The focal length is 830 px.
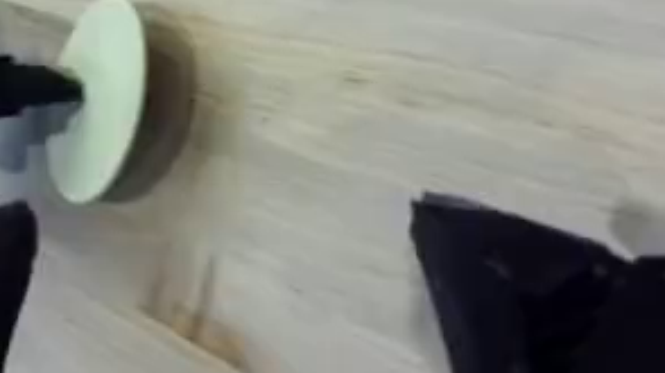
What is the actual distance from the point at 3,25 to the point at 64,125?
0.368 feet

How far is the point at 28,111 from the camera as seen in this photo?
49.3 cm

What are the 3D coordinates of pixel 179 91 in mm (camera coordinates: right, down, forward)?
(-81, -50, 430)

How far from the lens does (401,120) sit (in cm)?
36.2

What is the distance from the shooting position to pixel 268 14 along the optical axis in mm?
406

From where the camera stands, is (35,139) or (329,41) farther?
(35,139)

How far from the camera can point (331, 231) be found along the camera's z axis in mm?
373

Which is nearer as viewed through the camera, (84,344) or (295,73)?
(295,73)

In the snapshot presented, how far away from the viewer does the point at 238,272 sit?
1.304ft

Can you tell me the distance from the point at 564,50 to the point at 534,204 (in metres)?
0.06

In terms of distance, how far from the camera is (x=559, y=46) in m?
0.33

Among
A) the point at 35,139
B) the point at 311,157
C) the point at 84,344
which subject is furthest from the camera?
the point at 35,139

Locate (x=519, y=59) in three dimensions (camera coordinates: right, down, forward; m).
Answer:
(0.073, -0.050, 0.339)

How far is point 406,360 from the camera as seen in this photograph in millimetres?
348

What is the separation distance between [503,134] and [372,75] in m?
0.07

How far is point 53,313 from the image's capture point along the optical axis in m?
0.46

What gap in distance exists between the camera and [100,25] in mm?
444

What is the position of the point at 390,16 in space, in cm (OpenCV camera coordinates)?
(2.5, -7.5, 37.1)

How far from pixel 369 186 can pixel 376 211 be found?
0.01 meters

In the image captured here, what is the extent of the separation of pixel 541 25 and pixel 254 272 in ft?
0.55

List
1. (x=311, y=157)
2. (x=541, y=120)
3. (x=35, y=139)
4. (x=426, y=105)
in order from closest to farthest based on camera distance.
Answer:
(x=541, y=120), (x=426, y=105), (x=311, y=157), (x=35, y=139)
